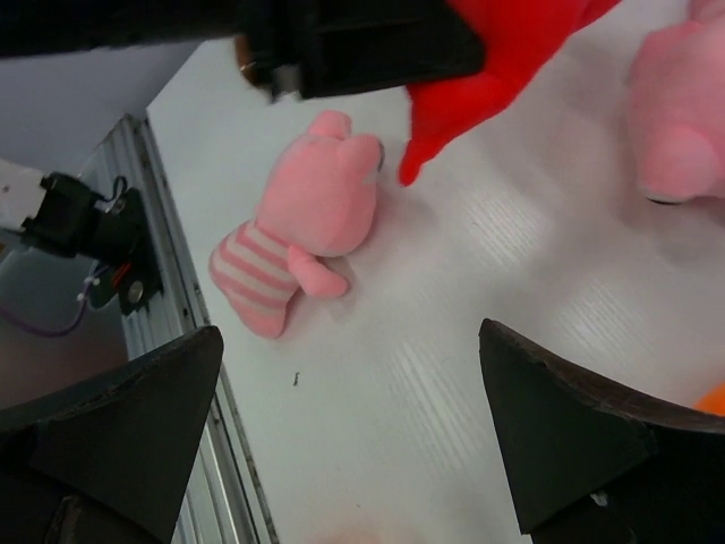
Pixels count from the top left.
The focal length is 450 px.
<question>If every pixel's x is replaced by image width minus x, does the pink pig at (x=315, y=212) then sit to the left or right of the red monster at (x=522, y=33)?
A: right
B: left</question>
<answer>A</answer>
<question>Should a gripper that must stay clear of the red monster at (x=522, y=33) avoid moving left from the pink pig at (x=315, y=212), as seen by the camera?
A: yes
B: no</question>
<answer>B</answer>
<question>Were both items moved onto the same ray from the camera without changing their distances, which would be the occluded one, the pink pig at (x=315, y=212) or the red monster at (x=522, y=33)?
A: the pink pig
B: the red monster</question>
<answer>A</answer>
